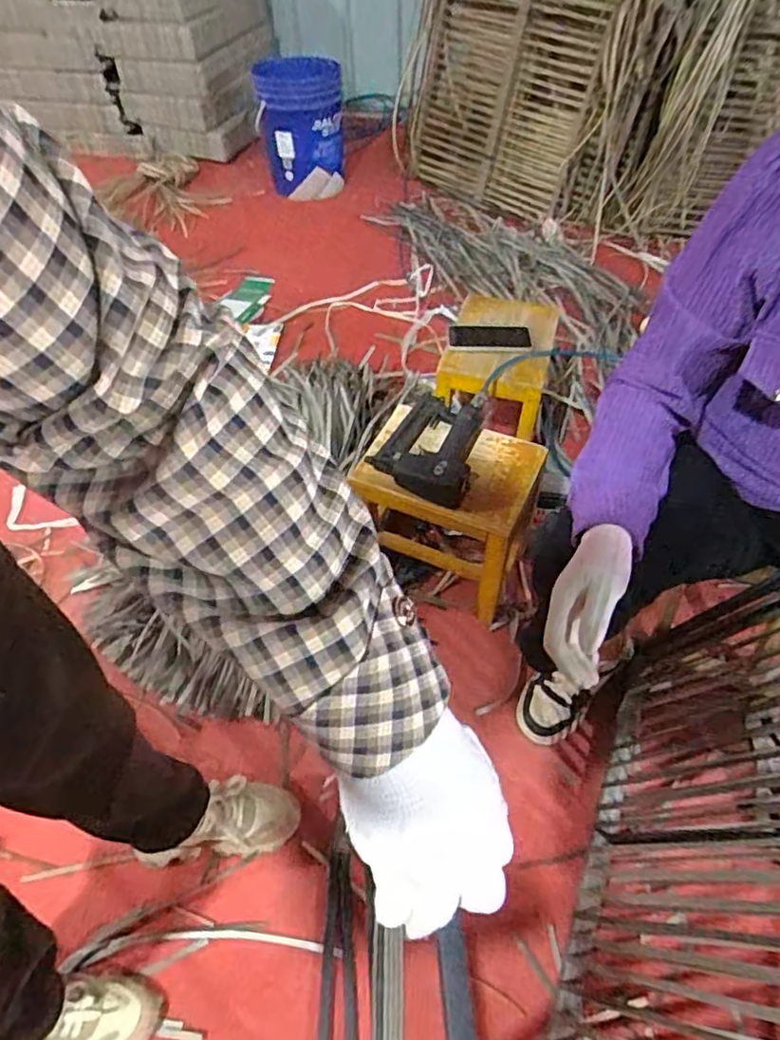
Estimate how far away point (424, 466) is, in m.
0.96
